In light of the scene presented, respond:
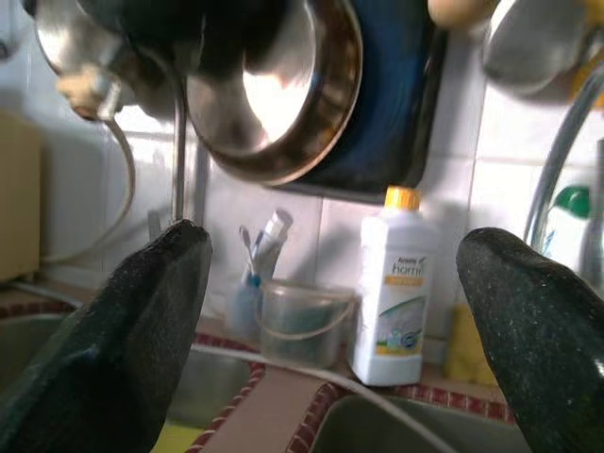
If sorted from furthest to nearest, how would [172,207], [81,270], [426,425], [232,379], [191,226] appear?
[81,270], [172,207], [232,379], [426,425], [191,226]

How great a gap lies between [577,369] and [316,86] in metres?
0.399

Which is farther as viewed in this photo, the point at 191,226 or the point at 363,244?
the point at 363,244

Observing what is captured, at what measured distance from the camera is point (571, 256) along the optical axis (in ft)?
1.286

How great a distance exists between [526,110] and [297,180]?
0.287 metres

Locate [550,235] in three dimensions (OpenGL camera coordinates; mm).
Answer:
(271, -14, -412)

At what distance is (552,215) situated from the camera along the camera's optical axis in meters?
0.413

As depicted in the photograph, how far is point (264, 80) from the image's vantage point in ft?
1.474

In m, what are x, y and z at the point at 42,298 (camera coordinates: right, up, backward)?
(-0.404, -0.120, -0.591)

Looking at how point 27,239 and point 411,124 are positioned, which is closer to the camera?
point 411,124

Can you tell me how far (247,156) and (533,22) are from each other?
1.099 feet

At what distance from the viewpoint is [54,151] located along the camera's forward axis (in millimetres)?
660

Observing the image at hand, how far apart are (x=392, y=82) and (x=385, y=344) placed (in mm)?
295

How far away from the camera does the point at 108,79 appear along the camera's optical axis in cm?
38.4

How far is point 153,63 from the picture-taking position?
0.493 m

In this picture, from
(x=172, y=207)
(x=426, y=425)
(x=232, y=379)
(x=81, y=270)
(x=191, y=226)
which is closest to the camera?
(x=191, y=226)

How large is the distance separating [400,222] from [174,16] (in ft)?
1.088

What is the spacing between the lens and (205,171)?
22.66 inches

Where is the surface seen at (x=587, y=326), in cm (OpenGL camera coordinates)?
(4.6, -1.7, -6.1)

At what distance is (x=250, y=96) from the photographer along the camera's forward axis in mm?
465

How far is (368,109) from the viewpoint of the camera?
445 millimetres

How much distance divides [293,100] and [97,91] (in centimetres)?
20.4

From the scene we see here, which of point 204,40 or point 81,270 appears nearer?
point 204,40
